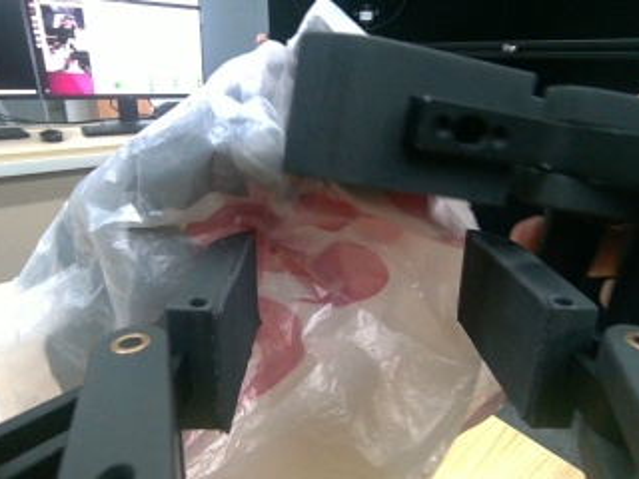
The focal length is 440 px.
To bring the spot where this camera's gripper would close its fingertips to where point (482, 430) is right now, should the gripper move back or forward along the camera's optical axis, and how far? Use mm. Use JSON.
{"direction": "forward", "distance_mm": 403}

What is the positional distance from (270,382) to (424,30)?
133.8cm

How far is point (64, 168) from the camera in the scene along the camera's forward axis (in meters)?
1.298

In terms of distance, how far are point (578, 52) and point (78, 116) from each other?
170.7 centimetres

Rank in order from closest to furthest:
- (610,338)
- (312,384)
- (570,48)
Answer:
(610,338)
(312,384)
(570,48)

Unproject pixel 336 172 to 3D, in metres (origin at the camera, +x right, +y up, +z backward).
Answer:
(0.003, 0.011, -0.072)

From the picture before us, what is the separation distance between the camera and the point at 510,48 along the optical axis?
1018 mm

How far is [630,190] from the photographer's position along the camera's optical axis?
0.074 meters

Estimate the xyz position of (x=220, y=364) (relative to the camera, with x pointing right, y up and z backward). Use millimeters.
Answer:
(-16, -20, -70)

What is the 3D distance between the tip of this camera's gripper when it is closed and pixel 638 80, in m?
1.023

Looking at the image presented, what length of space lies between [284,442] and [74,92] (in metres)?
1.802

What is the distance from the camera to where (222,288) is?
0.244 feet

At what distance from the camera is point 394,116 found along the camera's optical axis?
0.072 meters

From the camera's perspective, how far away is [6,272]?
131.0cm

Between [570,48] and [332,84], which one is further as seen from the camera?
[570,48]

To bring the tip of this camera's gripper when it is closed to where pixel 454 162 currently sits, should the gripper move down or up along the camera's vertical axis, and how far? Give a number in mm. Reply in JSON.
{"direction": "up", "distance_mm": 21}

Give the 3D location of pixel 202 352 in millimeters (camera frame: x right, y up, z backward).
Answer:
(-19, -18, -69)

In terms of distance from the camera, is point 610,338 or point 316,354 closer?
point 610,338

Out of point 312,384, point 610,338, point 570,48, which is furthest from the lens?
point 570,48

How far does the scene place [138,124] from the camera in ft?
5.497

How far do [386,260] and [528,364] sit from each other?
0.181 ft

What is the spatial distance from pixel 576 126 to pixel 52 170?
4.883 feet

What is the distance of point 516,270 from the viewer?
7.9 cm

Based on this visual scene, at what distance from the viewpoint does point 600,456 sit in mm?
60

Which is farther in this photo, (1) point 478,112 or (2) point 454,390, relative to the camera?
(2) point 454,390

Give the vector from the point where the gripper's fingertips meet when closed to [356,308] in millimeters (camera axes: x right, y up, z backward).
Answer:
(2, -13, -14)

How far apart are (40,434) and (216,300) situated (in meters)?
0.031
